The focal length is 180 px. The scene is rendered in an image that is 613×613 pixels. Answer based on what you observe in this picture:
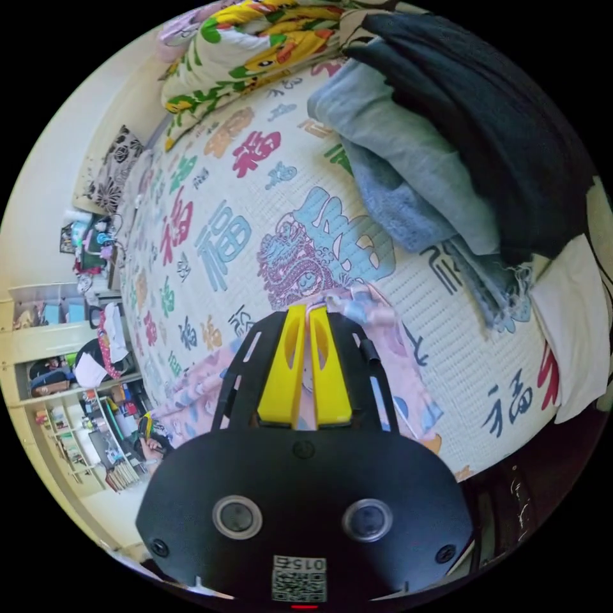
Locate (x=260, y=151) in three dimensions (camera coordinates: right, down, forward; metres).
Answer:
(-0.083, -0.284, 0.240)

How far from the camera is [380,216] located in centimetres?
14.5

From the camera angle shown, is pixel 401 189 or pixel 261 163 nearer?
pixel 401 189

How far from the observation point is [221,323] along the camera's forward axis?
288 millimetres

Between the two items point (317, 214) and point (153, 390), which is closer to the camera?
point (317, 214)

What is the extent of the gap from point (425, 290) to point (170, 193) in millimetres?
676

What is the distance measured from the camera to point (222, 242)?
277 mm

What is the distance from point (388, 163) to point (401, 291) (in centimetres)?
13.7

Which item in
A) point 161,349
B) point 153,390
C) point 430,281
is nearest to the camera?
point 430,281

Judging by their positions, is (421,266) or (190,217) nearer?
(421,266)

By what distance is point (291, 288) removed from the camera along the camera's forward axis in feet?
0.744

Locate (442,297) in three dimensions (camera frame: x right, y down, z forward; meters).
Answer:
(0.144, -0.014, 0.159)

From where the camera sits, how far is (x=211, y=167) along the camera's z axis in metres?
0.297

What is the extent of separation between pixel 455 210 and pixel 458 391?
0.621ft

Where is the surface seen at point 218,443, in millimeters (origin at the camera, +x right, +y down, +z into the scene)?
(-29, 42, 44)

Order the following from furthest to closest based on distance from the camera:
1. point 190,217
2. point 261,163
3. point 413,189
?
point 190,217 → point 261,163 → point 413,189

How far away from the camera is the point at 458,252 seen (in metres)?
0.140

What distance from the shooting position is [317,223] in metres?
0.208

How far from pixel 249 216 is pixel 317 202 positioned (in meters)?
0.112

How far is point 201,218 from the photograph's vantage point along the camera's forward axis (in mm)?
305

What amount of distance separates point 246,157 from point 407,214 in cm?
31.3

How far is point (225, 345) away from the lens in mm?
289

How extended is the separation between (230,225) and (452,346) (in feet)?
1.187
